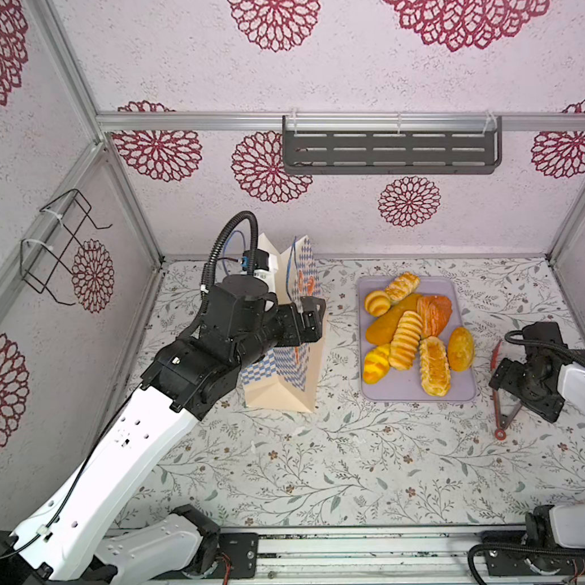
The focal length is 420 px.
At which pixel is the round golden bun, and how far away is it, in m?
(461, 344), 0.989 m
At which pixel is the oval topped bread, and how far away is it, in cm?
(435, 372), 95.0 cm
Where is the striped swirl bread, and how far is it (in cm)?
(402, 352), 97.2 cm
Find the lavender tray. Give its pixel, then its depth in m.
(398, 384), 0.976 m
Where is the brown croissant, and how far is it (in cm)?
(436, 311), 103.4 cm
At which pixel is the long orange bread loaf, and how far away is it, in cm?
(381, 332), 102.2 cm
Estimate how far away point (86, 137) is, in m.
0.94
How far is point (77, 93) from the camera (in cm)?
87.6
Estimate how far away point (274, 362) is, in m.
0.86
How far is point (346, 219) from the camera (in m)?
1.19
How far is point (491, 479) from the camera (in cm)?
84.7
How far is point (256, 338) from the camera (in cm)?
55.4
